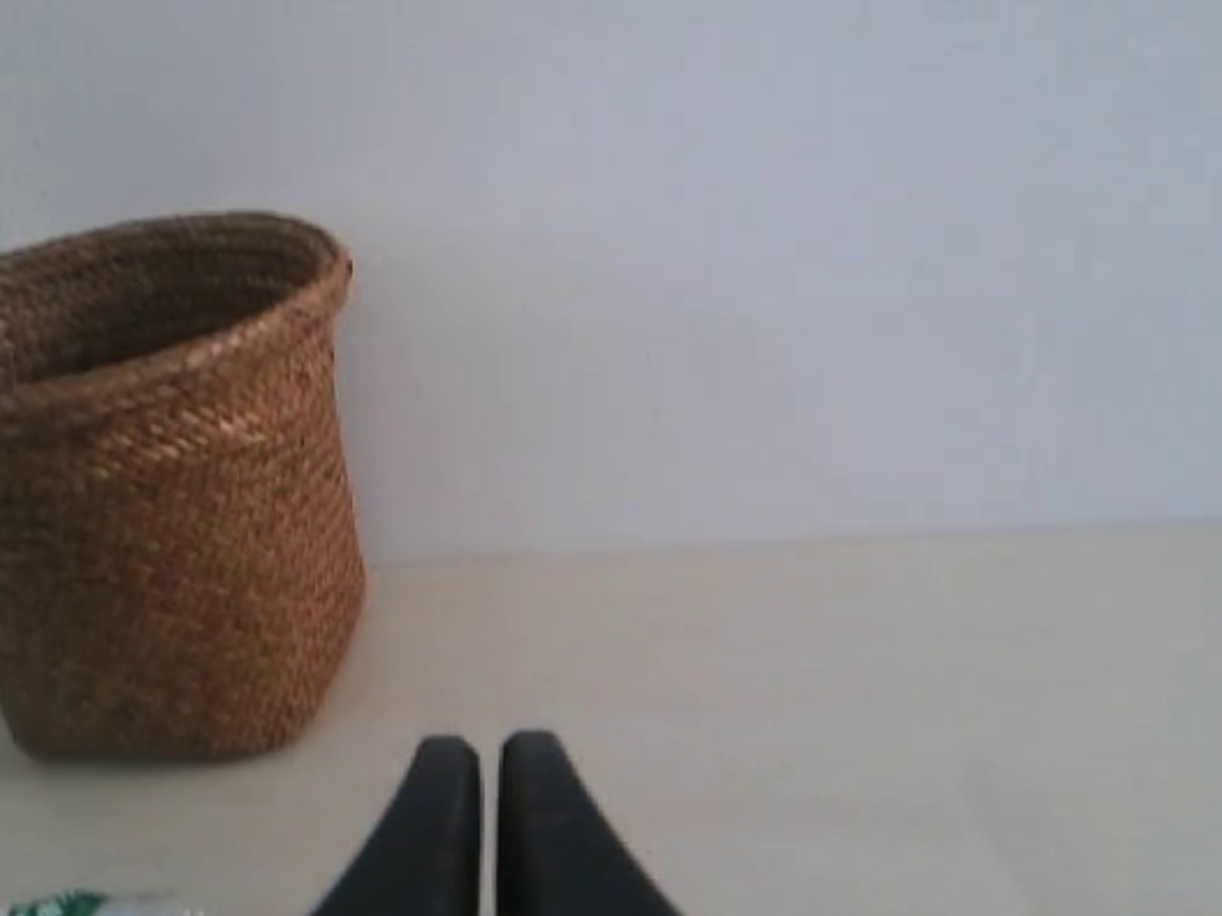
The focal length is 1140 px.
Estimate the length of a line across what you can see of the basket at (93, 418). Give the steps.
Actual span ~ 31.2 cm
Edges: (63, 239), (86, 756)
Span in the image = sqrt((86 - 63)**2 + (756 - 239)**2) = 518 px
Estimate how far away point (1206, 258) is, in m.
0.63
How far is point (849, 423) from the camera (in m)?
0.70
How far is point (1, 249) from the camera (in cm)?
71.0
